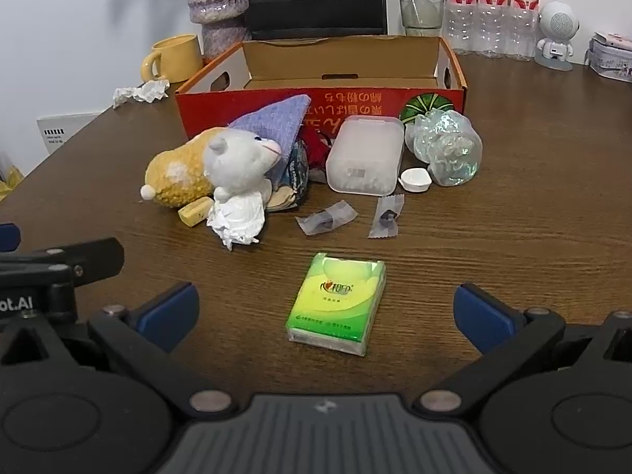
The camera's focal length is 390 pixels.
Q1. A person faces the camera. To push the green tissue pack toward the yellow mug, which way should they slide it, their right or left?
A1. right

Q2. To make the yellow mug bump the green tissue pack by a sideways shove, should the shove go leftward or rightward, as the camera sees it?
A2. rightward

Q3. If you read the image row by row starting at the top edge, which of the green tissue pack or the yellow mug comes up first?
A3. the yellow mug

